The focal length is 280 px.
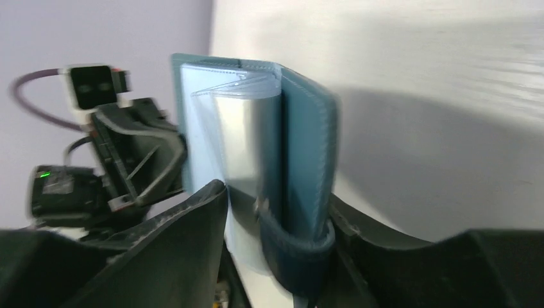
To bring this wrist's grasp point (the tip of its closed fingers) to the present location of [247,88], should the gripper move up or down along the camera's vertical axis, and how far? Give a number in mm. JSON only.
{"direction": "up", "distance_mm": 42}

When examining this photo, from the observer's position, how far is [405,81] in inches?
6.16

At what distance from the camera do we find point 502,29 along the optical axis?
0.114 m

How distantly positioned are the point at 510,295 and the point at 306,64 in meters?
0.239

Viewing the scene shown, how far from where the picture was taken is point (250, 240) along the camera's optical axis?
4.88 inches

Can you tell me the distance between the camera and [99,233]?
321 mm

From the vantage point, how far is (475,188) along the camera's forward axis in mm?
124

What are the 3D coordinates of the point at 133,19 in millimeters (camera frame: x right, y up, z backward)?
(-297, 291, -598)

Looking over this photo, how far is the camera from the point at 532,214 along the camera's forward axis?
0.349 feet

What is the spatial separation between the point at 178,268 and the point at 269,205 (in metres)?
0.044

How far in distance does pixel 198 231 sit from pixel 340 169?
14.3 cm

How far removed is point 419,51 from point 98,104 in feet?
0.961

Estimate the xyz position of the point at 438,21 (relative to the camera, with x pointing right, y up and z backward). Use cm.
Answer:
(8.5, 6.6, -13.8)

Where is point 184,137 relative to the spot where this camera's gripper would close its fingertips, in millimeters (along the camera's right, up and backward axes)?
(-58, 29, -48)

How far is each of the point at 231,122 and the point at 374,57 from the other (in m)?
0.120

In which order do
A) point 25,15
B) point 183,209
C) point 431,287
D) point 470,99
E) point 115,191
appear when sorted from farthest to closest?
point 25,15
point 115,191
point 470,99
point 183,209
point 431,287

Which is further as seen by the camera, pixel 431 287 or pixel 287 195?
pixel 287 195

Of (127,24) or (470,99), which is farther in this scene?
(127,24)

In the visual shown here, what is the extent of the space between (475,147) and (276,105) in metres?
0.095

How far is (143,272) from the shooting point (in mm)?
54

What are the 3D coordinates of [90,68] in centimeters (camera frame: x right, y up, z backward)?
(-17.8, 8.4, -27.3)

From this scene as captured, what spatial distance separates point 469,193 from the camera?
12.7cm

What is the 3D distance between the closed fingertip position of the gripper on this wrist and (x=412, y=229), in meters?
0.086

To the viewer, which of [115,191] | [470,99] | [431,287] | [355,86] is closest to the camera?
[431,287]

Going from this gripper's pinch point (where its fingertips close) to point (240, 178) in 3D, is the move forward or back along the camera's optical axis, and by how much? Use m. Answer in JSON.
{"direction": "back", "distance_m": 0.036}

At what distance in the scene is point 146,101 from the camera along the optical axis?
0.283 metres

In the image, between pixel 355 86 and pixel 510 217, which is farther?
pixel 355 86
